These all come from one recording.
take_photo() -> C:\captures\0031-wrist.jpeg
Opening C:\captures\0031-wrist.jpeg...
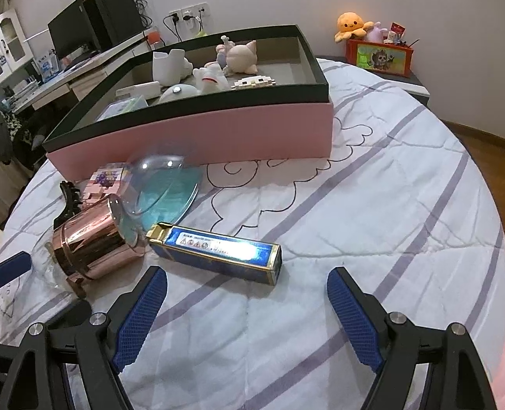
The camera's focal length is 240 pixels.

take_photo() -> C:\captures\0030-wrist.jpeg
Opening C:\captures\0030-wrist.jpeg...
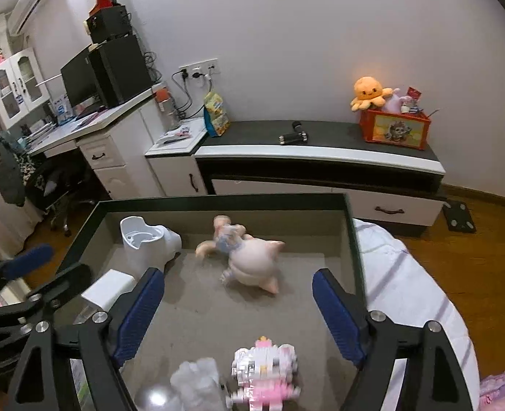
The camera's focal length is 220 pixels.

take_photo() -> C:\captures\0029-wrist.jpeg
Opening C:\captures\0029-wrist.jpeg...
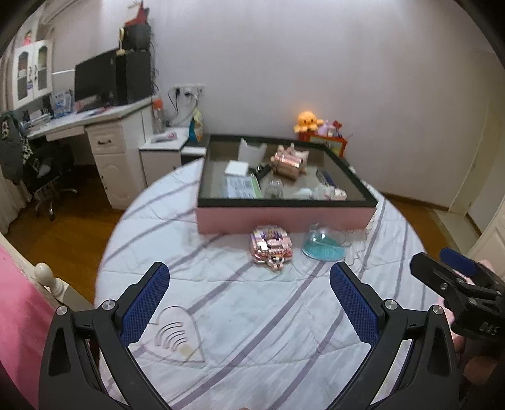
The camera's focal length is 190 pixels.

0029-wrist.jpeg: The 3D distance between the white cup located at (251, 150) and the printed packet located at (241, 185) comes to 11.2 centimeters.
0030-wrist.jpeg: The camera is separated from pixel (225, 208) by 21.1 centimeters.
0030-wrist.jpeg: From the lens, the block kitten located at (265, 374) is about 11.1 centimeters away.
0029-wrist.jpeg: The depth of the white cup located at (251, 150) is 37.1 centimeters.
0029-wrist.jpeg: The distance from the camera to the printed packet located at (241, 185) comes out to 29.4 centimeters.
